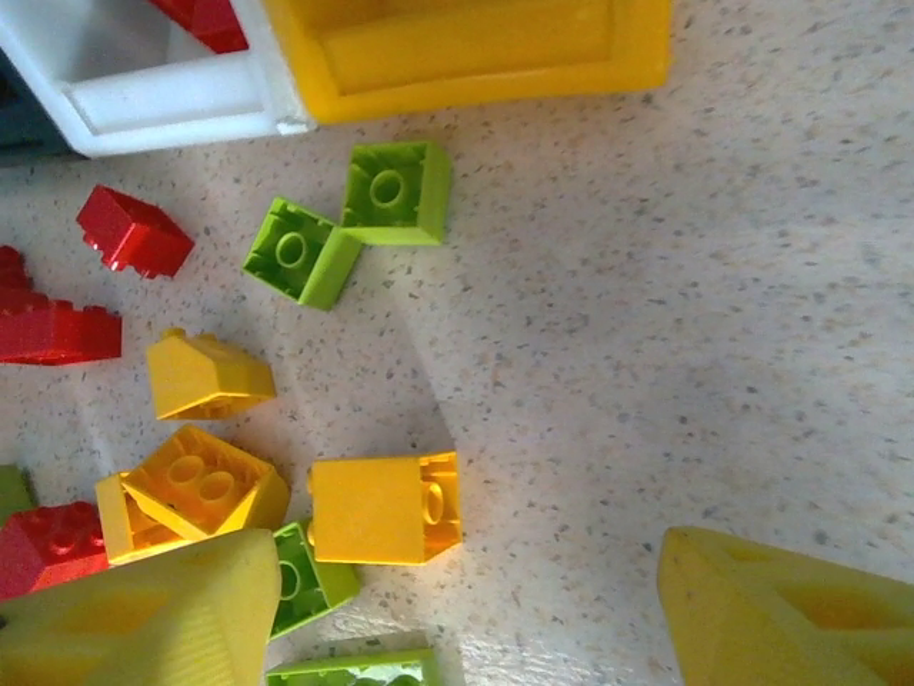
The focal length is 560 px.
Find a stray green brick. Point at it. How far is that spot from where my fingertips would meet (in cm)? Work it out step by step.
Where the fingertips would meet: pixel (467, 556), depth ~ 9.3 cm
Stray green brick: pixel (397, 189), depth ~ 19.6 cm
Ahead = object depth - fingertip depth = 19.6 - 9.3 = 10.3 cm
Right of the fingertips ~ -2.3 cm
Down from the fingertips ~ -9.0 cm
Straight-line distance = sqrt(ahead**2 + right**2 + down**2) = sqrt(10.3**2 + (-2.3)**2 + (-9.0)**2) = 13.9 cm
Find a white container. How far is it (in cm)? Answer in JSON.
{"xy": [124, 82], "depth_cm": 21.3}
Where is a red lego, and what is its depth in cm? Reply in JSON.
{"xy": [129, 229], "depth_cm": 22.3}
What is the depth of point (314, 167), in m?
0.23
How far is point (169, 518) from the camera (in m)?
0.20
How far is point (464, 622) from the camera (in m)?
0.19
